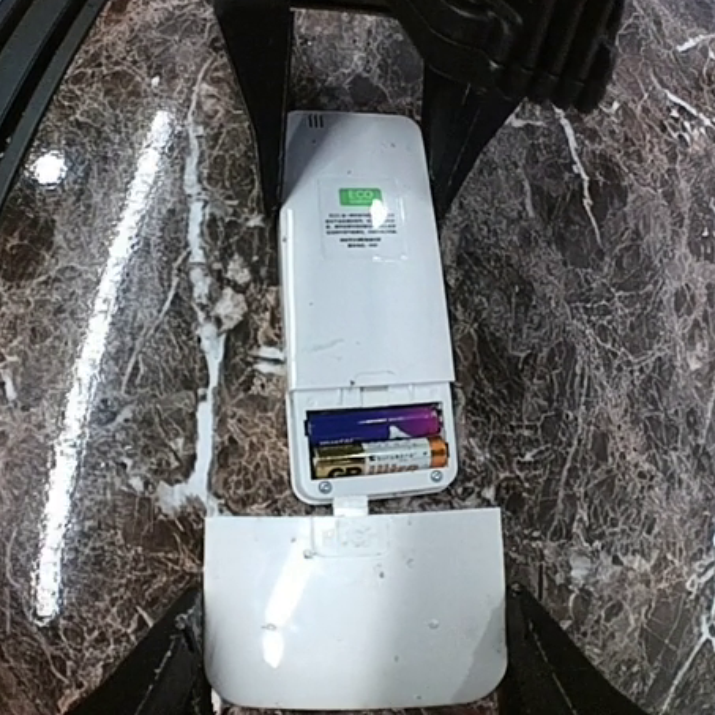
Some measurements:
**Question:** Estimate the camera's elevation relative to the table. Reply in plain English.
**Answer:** The camera is at 180 mm.

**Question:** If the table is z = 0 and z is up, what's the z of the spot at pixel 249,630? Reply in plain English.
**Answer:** It's 85 mm up.

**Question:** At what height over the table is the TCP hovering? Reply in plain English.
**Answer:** The drop is 79 mm.

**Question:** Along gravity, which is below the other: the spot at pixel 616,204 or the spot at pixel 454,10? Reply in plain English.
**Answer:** It's the spot at pixel 616,204.

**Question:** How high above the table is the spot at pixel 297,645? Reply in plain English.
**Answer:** It's 87 mm up.

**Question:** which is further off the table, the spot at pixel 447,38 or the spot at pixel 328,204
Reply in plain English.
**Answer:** The spot at pixel 447,38 is higher.

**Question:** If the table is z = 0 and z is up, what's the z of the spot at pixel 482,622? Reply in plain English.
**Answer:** It's 94 mm up.

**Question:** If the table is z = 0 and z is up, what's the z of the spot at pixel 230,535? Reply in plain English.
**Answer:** Its height is 81 mm.

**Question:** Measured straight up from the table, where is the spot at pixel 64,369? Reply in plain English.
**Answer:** It's 0 mm up.

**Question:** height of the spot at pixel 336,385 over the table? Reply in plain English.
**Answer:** It's 16 mm up.

